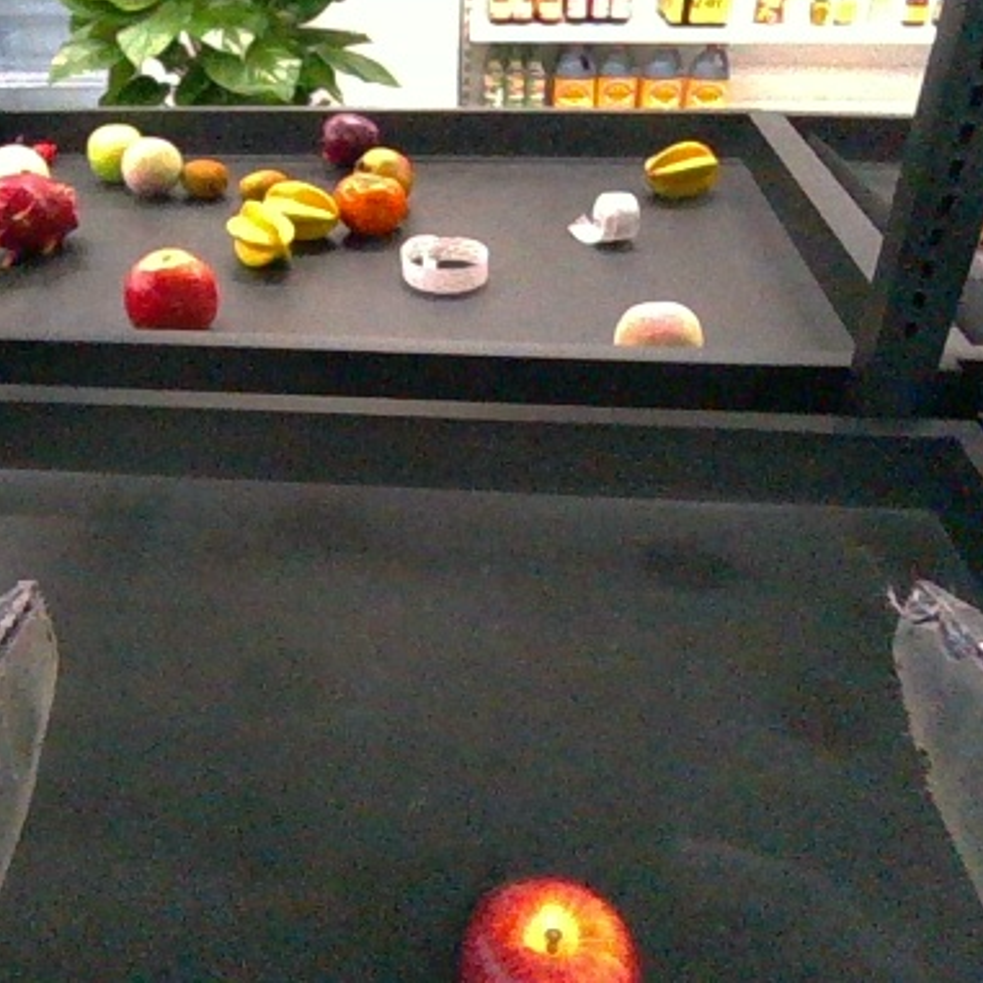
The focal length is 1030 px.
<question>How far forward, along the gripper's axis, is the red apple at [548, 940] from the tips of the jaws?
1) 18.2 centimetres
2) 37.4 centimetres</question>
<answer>1) 18.2 centimetres</answer>
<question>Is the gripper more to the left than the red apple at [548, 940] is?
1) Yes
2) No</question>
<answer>1) Yes</answer>
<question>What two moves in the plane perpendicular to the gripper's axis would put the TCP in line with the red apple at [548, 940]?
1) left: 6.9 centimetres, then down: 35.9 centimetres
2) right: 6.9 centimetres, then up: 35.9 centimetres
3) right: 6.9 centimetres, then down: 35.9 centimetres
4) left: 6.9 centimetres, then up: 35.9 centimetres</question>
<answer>3) right: 6.9 centimetres, then down: 35.9 centimetres</answer>
